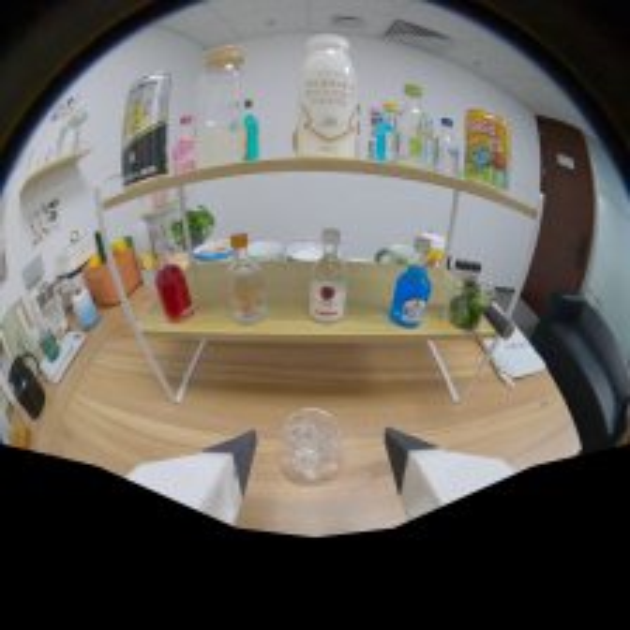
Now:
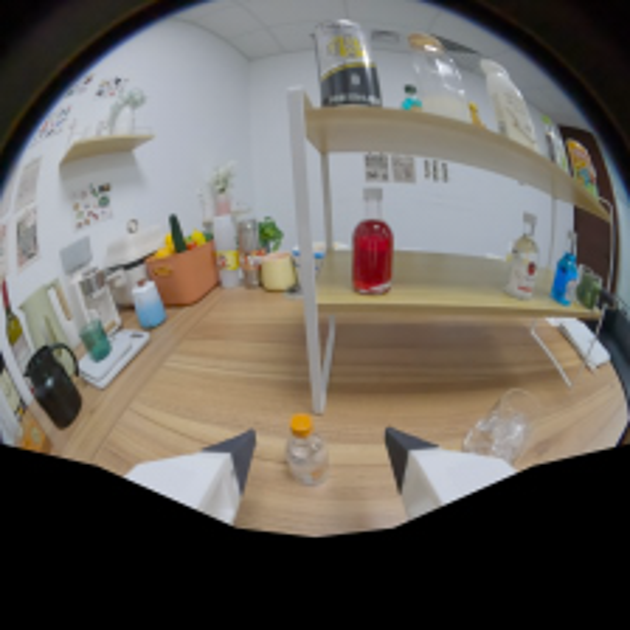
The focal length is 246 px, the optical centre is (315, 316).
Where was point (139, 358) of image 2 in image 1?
[79, 356]
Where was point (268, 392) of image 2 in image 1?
[151, 384]
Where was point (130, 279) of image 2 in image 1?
[72, 287]
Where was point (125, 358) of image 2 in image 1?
[69, 357]
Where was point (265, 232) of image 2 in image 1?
[198, 220]
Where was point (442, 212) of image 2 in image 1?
[385, 193]
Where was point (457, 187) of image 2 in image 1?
hidden
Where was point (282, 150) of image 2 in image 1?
hidden
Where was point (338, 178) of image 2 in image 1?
hidden
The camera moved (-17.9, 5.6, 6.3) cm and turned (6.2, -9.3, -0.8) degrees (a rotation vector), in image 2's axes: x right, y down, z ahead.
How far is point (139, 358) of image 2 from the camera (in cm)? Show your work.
Match in image 1: (79, 356)
Lens distortion: too large to triangulate
Estimated depth ≈ 41.5 cm
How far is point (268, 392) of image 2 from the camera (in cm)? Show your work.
Match in image 1: (151, 384)
Lens distortion: too large to triangulate
Estimated depth ≈ 34.0 cm
